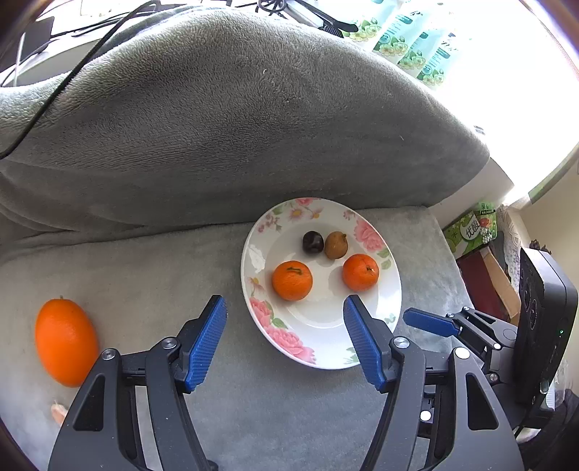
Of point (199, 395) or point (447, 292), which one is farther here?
point (447, 292)

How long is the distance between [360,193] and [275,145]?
0.16 meters

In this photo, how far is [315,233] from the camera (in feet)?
0.76

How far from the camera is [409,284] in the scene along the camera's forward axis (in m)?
0.27

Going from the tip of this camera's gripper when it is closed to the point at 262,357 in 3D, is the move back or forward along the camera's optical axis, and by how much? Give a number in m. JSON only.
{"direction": "forward", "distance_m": 0.048}

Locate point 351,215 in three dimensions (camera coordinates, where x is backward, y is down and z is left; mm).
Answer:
(-253, -30, -78)

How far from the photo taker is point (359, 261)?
0.22 m

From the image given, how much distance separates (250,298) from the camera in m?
0.17

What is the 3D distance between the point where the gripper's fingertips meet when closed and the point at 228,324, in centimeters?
8.4

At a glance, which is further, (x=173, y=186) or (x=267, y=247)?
(x=267, y=247)

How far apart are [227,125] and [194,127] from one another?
1.9cm

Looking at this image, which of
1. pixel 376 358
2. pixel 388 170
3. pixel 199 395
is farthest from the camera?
pixel 388 170

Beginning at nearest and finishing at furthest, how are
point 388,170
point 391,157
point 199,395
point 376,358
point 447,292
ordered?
point 376,358, point 199,395, point 391,157, point 388,170, point 447,292

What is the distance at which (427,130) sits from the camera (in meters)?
0.17

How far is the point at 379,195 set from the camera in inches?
11.15

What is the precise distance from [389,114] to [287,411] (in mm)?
273

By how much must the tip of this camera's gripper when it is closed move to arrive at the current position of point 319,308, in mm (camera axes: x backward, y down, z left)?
(-85, 33, -35)

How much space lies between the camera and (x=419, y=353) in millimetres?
62

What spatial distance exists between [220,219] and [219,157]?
9.4 centimetres

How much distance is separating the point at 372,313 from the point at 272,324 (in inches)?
4.49

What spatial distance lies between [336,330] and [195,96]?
0.22m

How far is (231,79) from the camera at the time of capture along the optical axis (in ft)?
0.29

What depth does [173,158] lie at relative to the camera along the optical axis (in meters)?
0.12

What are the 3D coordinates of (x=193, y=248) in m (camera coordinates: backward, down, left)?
(-0.206, 0.007, 0.090)

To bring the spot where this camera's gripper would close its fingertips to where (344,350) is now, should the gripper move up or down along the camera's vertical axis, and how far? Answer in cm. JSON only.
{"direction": "down", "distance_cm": 6.7}

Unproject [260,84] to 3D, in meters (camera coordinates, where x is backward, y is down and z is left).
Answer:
(-0.097, -0.083, 0.013)

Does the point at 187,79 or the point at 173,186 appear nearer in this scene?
the point at 187,79
